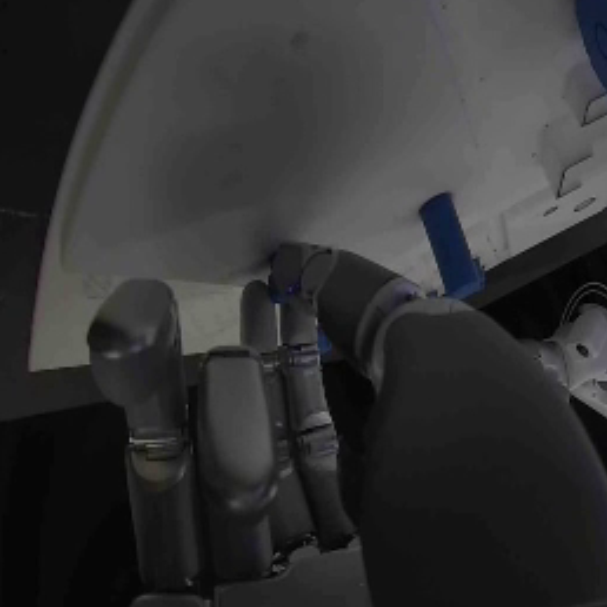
Q: How far back from the lens is the spot at pixel 431,229? Report lengths in cm. Roughly is fine.
A: 13 centimeters.
Q: Give me the depth of the spot at pixel 281,38. Report lengths in cm. Roughly is fine.
A: 5 centimeters.
Q: Give me the range from the camera to the spot at pixel 339,215. Report lengths in cm. Roughly is fine.
A: 12 centimeters.
Q: How far off is the spot at pixel 210,191 from whoever took this picture? Report lengths in cm. Roughly is fine.
A: 8 centimeters.
